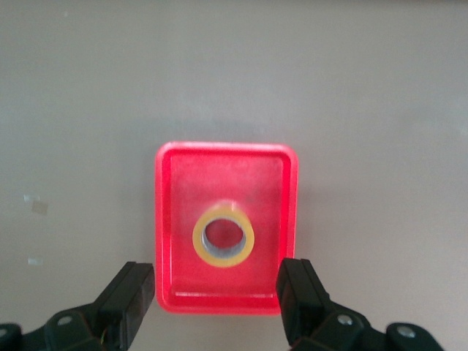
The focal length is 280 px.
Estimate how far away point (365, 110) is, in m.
0.541
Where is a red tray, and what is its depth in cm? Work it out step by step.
Location: (205, 179)
Opposite edges: (222, 313), (227, 143)
Size in pixels = √((227 - 222)² + (313 - 143)²) = 170 px
Physical size ≈ 33.0 cm
Depth = focal length · physical size / size in pixels = 280 · 33.0 / 170 = 54.4 cm
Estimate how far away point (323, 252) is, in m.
0.568
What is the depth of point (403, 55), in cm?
53.1
